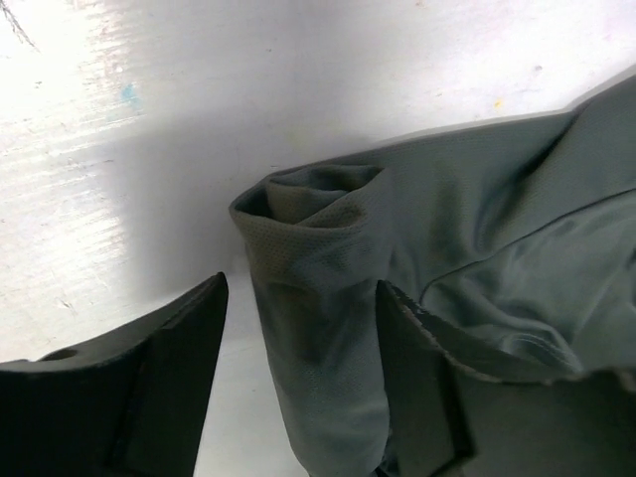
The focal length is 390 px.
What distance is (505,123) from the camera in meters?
0.171

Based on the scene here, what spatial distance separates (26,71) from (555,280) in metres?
0.253

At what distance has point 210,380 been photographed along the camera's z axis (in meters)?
0.129

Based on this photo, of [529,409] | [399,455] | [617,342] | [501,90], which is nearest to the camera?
[529,409]

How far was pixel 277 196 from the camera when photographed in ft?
0.458

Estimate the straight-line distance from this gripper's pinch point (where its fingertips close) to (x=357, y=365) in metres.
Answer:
0.038

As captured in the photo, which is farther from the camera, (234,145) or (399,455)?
(234,145)

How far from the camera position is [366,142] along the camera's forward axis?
0.155 meters

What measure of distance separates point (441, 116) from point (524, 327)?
133 millimetres

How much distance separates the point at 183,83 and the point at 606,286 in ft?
0.841

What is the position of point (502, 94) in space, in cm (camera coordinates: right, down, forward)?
(7.9, -6.2, 16.4)

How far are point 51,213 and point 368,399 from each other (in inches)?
5.42

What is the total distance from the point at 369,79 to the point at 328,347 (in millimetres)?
101

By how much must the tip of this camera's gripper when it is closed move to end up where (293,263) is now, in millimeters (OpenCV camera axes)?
(-2, -10, -20)

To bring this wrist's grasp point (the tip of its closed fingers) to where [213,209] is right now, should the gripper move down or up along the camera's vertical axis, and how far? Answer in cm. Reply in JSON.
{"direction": "up", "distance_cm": 3.0}

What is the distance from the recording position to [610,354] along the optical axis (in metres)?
0.261

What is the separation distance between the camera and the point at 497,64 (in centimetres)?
15.7

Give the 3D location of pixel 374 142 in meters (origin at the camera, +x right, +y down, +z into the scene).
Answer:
(0.023, -0.039, 0.156)

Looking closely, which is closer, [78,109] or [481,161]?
[78,109]

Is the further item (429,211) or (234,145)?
(429,211)

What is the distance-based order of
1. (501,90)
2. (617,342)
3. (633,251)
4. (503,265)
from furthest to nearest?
(617,342)
(633,251)
(503,265)
(501,90)

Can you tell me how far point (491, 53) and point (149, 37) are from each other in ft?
0.418

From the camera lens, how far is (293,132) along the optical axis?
5.67 inches

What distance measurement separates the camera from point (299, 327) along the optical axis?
0.142 meters

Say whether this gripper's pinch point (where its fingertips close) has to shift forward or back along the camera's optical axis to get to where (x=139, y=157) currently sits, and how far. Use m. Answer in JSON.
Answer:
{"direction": "back", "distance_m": 0.018}

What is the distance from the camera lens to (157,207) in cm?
14.0

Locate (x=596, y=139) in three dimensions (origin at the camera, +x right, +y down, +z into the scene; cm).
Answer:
(13.1, -4.7, 18.0)
